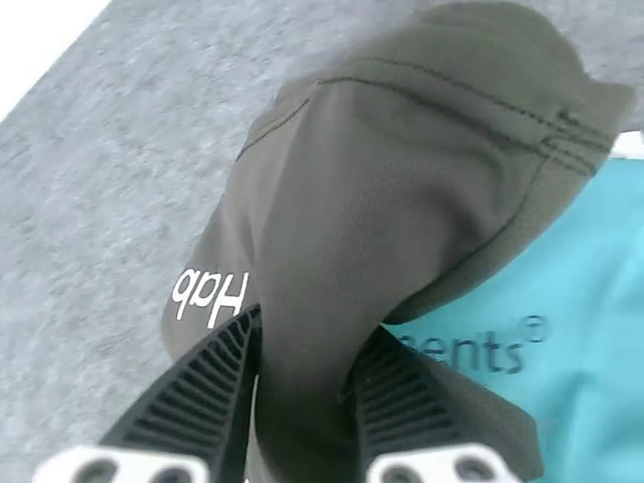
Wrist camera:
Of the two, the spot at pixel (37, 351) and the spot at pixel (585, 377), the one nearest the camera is the spot at pixel (585, 377).
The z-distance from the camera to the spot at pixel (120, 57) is thirty centimetres.
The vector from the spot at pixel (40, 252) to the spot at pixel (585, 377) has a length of thirty-one centimetres.
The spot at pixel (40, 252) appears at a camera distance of twenty-nine centimetres.
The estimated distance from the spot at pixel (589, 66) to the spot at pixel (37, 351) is thirty-six centimetres.
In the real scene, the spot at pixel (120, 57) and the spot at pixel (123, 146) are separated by six centimetres, point to point.
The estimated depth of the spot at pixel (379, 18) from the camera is twenty-seven centimetres.
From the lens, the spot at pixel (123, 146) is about twenty-nine centimetres away.
